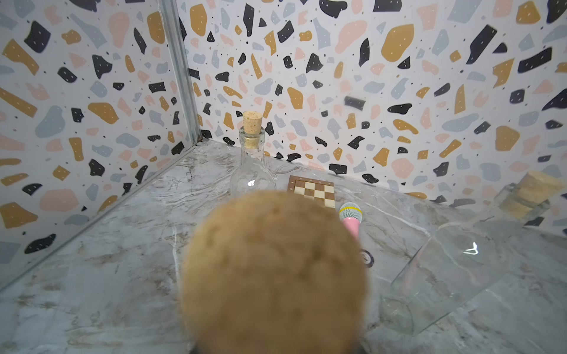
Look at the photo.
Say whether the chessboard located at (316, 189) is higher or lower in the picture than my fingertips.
higher
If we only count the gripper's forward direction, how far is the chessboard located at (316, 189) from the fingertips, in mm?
382
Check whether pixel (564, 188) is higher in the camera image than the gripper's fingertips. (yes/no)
yes
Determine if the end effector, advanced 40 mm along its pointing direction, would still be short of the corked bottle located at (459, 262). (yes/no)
yes
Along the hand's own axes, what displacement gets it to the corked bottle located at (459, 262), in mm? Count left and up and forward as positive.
[-192, -77, 91]
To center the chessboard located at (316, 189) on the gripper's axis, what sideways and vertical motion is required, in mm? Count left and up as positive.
[-92, -152]
